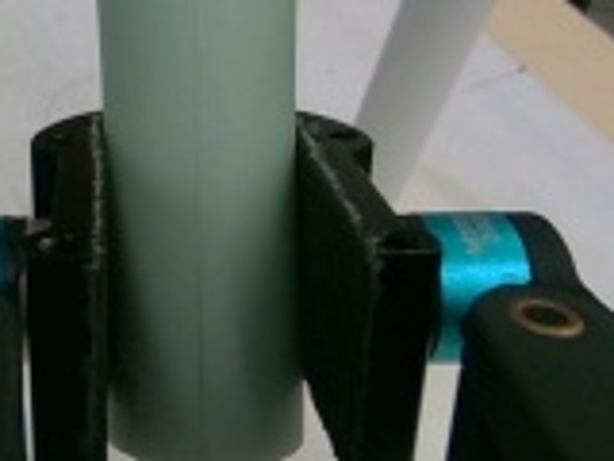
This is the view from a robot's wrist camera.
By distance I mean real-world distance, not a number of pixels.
**Question:** Report the point-to-point distance between the spot at 412,236 and the spot at 519,105. No need to be exact.
**Answer:** about 36 centimetres

**Question:** Okay, the spot at 519,105 versus the spot at 412,236: which one's closer to the camera?
**Answer:** the spot at 412,236

**Question:** How far is the spot at 90,259 from the spot at 82,44? No need to be exact.
**Answer:** about 33 centimetres

**Question:** depth from camera for the spot at 82,44
No need to be exact.
**Answer:** about 38 centimetres

